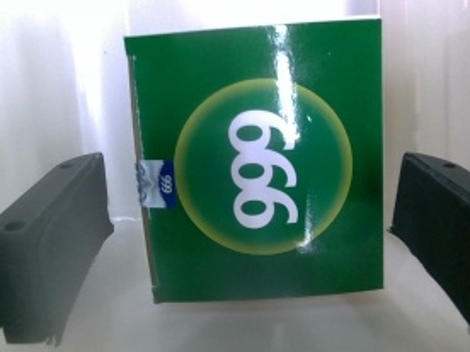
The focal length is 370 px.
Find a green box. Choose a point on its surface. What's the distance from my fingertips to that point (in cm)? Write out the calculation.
Where the fingertips would meet: at (248, 170), depth ≈ 11.2 cm
Green box: at (257, 97), depth ≈ 10.8 cm
Ahead = object depth - fingertip depth = 10.8 - 11.2 = -0.4 cm
Right of the fingertips ≈ 0.3 cm
Down from the fingertips ≈ -2.2 cm
Distance = sqrt(ahead^2 + right^2 + down^2) = sqrt((-0.4)^2 + 0.3^2 + (-2.2)^2) = 2.3 cm
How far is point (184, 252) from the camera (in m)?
0.12
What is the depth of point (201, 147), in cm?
11.1
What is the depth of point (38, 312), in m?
0.07
